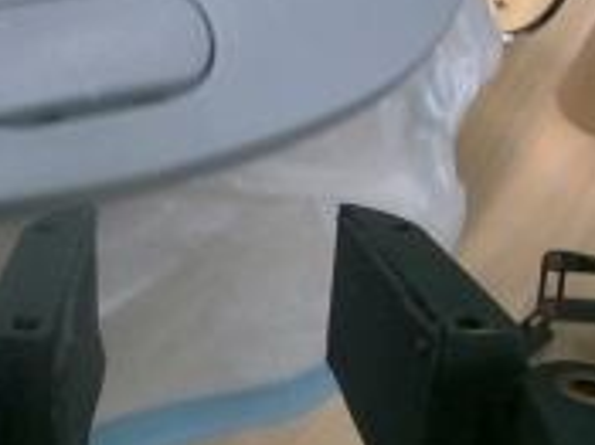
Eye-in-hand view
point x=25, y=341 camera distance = 6.8 centimeters.
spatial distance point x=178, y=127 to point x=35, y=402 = 5.4 centimeters.
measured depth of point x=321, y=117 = 12.2 centimeters.
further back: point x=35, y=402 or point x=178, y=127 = Point x=178, y=127.
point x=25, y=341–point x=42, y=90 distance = 5.1 centimeters.
